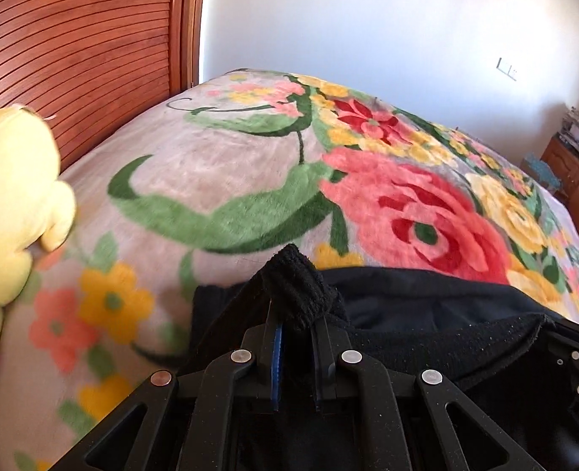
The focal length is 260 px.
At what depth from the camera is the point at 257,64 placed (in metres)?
1.235

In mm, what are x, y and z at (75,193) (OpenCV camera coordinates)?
(-272, -55, 251)

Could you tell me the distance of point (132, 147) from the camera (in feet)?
1.103

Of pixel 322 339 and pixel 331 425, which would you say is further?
pixel 331 425

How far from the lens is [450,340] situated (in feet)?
0.462

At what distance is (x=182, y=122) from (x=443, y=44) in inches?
52.19

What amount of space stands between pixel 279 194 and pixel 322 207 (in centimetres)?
6.3

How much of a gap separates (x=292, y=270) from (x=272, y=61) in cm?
145.8

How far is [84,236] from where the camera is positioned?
0.744ft

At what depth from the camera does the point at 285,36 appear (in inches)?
43.07

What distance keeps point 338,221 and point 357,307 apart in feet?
0.442

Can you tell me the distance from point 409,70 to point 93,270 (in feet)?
4.844

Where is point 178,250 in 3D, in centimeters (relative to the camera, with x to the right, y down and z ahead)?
(-11.9, 1.6, 26.8)

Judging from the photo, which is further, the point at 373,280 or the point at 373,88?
the point at 373,88

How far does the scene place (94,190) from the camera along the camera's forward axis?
264mm

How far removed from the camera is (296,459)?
5.20 inches

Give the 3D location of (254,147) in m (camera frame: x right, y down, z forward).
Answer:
(-0.058, -0.145, 0.420)

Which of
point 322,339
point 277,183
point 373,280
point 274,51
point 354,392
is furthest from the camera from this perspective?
point 274,51

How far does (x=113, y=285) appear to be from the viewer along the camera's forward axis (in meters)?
0.215

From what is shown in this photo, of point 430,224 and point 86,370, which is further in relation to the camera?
point 430,224

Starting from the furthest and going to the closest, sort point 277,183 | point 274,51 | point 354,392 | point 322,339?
point 274,51 → point 277,183 → point 322,339 → point 354,392

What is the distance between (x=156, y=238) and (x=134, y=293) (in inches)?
2.67

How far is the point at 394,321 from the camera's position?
261 mm
